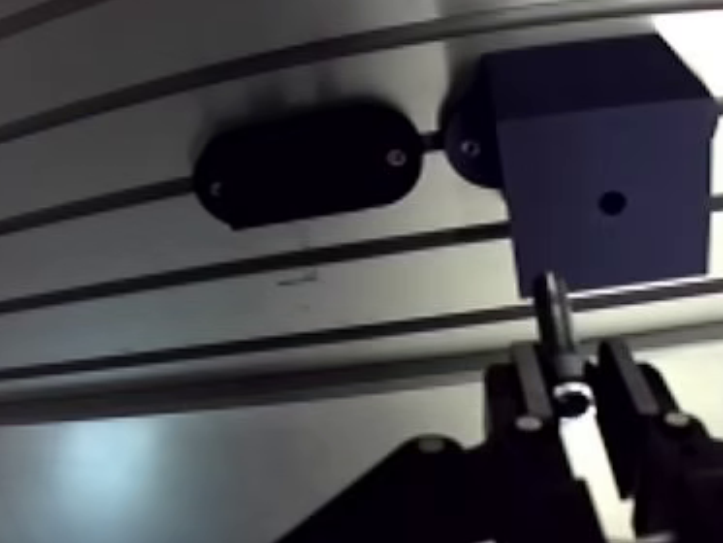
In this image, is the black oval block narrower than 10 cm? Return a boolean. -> True
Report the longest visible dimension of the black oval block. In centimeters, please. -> Somewhere around 10.2 cm.
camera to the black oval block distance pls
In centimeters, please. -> 31.0 cm.
